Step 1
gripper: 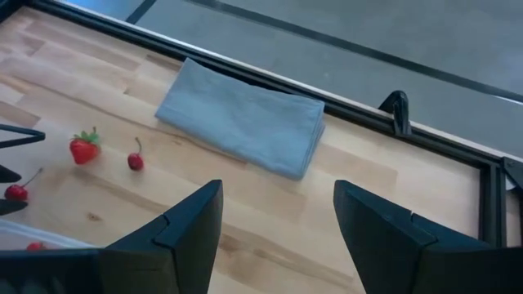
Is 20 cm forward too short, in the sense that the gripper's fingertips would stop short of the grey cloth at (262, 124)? Yes.
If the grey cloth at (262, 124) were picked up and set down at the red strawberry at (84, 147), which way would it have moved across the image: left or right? Left.
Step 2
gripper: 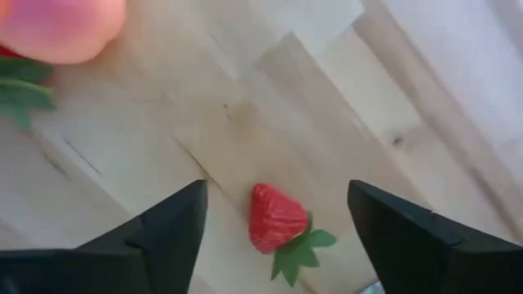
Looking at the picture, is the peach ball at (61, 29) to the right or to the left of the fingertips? Left.
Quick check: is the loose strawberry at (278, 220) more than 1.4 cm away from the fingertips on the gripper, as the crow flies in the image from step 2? Yes.
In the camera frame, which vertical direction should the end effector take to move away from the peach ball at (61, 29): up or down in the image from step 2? Down.
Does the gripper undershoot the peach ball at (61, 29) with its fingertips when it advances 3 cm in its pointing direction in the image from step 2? No.
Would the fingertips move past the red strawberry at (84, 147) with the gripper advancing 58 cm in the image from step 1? Yes.
